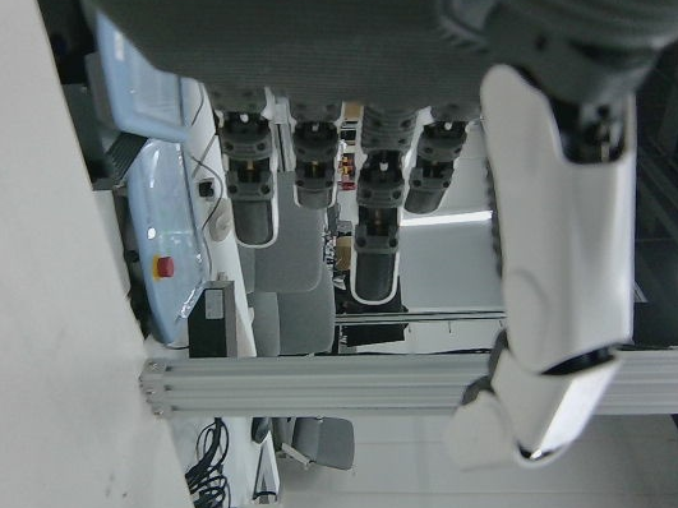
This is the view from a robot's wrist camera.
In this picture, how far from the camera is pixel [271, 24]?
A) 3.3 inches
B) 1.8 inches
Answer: A) 3.3 inches
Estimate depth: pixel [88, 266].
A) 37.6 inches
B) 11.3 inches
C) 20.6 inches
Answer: C) 20.6 inches
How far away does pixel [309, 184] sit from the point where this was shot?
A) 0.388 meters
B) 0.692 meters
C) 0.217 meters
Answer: C) 0.217 meters
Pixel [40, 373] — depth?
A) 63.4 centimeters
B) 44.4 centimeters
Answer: B) 44.4 centimeters
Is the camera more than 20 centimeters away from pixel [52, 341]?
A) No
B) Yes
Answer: B) Yes
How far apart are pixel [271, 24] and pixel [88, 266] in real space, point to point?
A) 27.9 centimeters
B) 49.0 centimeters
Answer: B) 49.0 centimeters
